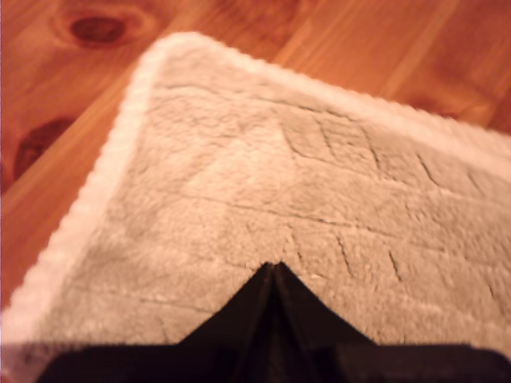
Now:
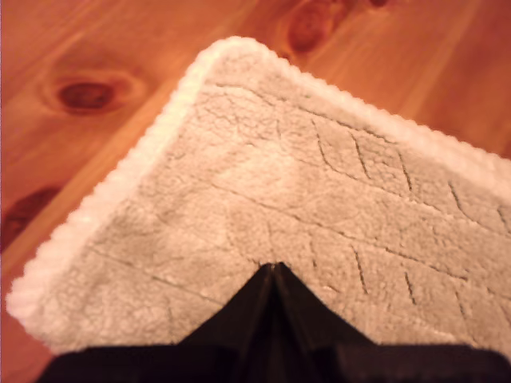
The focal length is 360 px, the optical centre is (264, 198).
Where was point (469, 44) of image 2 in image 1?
out of view
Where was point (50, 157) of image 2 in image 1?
[63, 88]
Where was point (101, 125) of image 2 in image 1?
[112, 59]
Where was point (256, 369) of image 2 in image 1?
on the gripper
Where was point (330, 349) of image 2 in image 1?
on the gripper
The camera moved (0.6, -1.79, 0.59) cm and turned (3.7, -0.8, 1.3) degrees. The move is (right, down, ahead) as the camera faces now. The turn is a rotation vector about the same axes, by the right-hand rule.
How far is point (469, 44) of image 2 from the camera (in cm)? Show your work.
Same point in image 1: out of view, so can't triangulate
Depth by eye ≈ 18.1 cm
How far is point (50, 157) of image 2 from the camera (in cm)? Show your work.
Same point in image 1: (63, 88)
Lens distortion: small
With the camera's turn undone = (63, 88) rotated by (-3.7, 0.8, -1.3) degrees = (71, 118)
Disparity in y = 118 - 157 = -39 px
Pixels from centre = 118 - 198 = -80 px
Depth = (focal length × move down - pixels from centre × move ahead) / disparity = (360 × (-1.79) - (-80) × 0.59) / (-39) = (-644.4 - (-47.2)) / (-39) = -597.2 / (-39) = 15.3 cm
